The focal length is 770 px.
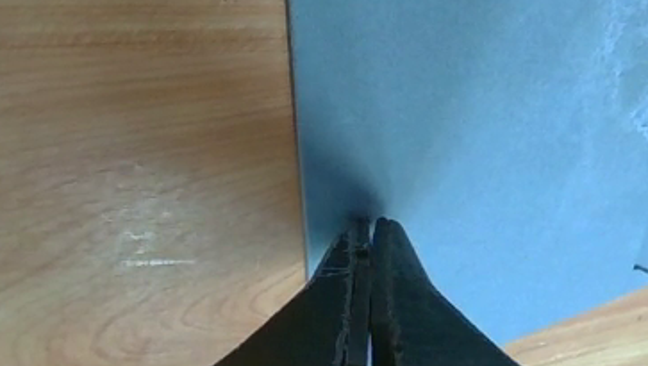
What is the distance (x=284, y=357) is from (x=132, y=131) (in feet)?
0.15

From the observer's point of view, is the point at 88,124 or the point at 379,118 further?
the point at 379,118

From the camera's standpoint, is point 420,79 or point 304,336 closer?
point 304,336

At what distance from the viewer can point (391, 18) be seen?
0.12 metres

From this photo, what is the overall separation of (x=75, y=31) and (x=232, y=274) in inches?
2.47

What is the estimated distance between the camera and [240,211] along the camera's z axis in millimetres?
135

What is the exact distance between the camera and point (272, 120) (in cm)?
12.2

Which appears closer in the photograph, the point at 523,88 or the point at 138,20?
the point at 138,20

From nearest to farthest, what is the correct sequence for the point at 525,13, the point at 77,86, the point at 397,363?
1. the point at 397,363
2. the point at 77,86
3. the point at 525,13

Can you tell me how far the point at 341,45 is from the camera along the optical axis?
116 millimetres

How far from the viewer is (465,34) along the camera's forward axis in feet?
0.41

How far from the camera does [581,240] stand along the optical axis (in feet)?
0.64

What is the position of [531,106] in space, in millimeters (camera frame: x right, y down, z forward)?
(40, -15, 145)

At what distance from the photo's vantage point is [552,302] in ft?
0.70

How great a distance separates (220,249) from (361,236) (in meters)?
0.03

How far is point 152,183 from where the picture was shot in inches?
4.81

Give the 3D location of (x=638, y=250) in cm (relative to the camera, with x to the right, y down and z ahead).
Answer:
(8.9, 1.9, 21.3)

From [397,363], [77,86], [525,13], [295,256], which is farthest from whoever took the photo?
[295,256]

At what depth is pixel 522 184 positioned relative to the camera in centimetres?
16.4

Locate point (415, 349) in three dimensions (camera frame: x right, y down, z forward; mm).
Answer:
(10, 18, 85)

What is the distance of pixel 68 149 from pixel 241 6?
3.2 cm
